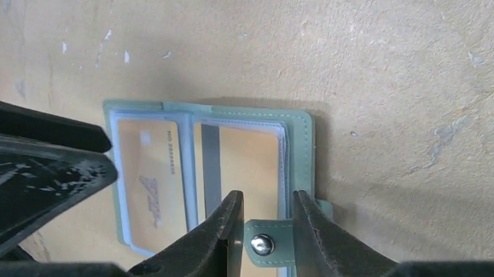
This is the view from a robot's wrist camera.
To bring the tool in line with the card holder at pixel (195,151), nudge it left.
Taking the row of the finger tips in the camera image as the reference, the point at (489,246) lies below it.
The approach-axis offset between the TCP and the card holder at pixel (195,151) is 1.5 inches.
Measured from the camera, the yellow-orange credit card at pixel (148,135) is 8.2 inches away.
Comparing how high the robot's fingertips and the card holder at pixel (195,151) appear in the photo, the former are lower.
